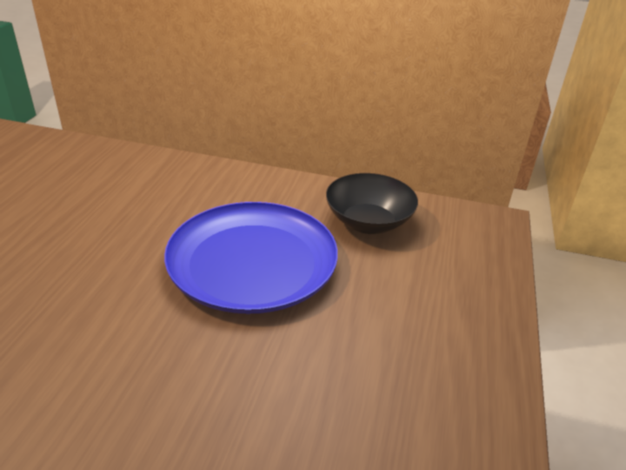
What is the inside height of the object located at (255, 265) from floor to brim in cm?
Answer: About 2.0 cm
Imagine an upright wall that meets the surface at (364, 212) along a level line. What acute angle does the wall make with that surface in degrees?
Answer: About 90 deg
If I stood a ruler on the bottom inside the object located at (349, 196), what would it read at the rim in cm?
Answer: About 3.7 cm
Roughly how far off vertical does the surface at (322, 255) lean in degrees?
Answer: About 69 deg
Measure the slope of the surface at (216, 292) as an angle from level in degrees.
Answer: About 0 deg
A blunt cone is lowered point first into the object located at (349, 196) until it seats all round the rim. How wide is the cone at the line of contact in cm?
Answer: About 12.8 cm
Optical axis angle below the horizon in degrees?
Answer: About 37 deg
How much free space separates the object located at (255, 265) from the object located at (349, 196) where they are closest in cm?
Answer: About 2.2 cm
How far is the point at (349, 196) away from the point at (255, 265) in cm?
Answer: About 20.0 cm
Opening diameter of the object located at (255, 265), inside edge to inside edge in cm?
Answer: About 21.5 cm
